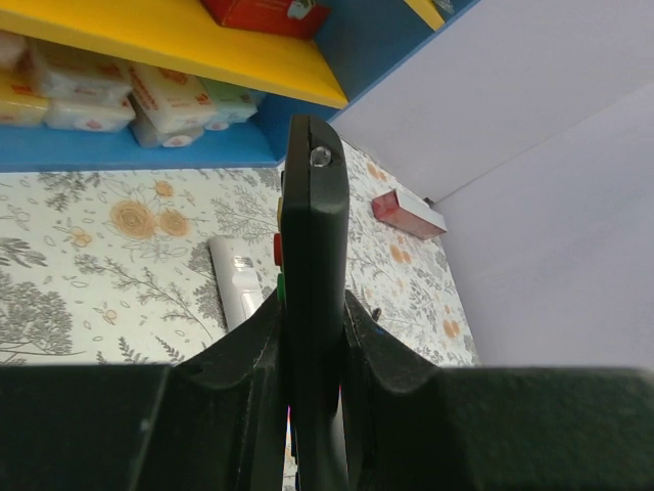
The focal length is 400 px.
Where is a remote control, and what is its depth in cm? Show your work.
Pixel: (239, 288)
Endpoints: (218, 285), (257, 276)
Apparent size = sqrt((257 - 218)**2 + (285 - 276)**2) = 40 px
True size ~ 4.0 cm
Distance = focal length * true size / apparent size = 400 * 4.0 / 40 = 40.0 cm
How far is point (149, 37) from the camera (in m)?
0.26
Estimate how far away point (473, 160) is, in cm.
95.9
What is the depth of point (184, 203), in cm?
41.1
